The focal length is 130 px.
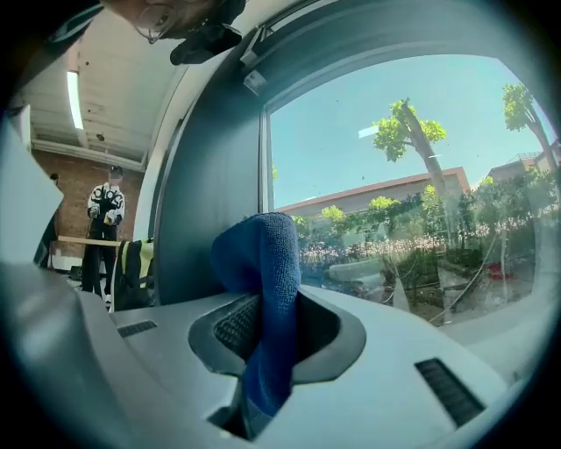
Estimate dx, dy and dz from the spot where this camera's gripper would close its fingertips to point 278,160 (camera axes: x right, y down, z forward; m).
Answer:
(0.003, -0.159, 0.108)

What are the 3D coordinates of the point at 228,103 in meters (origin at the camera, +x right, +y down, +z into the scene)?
(-0.081, -0.184, 0.156)

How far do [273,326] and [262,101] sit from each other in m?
0.36

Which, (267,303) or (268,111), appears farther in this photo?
(268,111)

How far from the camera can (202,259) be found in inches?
4.37

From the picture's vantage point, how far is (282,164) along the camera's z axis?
0.21 meters

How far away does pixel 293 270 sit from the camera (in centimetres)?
8.4

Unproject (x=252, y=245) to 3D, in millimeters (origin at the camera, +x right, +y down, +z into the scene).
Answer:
(-22, 19, 101)

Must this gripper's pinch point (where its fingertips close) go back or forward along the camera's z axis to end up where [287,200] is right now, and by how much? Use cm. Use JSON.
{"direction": "forward", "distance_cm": 9.1}

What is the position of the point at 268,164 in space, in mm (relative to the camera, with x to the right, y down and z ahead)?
(-20, -96, 210)

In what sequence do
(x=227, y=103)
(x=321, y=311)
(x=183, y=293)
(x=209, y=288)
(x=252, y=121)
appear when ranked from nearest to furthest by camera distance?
(x=321, y=311) < (x=183, y=293) < (x=209, y=288) < (x=227, y=103) < (x=252, y=121)

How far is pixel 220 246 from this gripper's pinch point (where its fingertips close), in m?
0.06

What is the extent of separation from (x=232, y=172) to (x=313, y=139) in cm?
13.5

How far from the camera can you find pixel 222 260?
10.5 centimetres

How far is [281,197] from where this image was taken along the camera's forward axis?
0.20 m

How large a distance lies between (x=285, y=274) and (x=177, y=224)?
9.9 centimetres

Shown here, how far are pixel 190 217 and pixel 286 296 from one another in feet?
0.34

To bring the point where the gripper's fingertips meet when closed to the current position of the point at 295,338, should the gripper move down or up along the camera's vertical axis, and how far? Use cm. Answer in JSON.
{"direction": "down", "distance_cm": 3.4}

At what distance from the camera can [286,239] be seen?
0.10 m

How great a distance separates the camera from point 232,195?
148 millimetres

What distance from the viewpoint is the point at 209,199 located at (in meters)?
0.12

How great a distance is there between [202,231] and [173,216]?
30 mm

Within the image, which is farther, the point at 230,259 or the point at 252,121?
the point at 252,121

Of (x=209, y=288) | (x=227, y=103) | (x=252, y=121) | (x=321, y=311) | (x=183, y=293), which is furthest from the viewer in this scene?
(x=252, y=121)

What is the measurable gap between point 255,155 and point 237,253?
6.07 inches

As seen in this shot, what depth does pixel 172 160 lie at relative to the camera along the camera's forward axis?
9.8 cm

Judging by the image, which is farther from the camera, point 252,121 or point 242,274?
point 252,121
